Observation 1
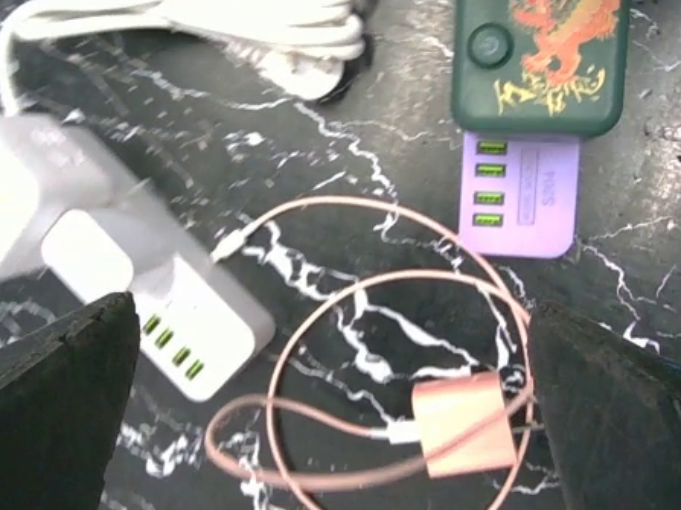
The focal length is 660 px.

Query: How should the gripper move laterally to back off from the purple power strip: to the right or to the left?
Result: Left.
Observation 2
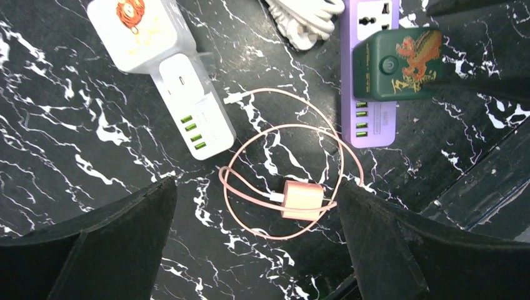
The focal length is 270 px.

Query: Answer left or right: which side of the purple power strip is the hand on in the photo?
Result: Left.
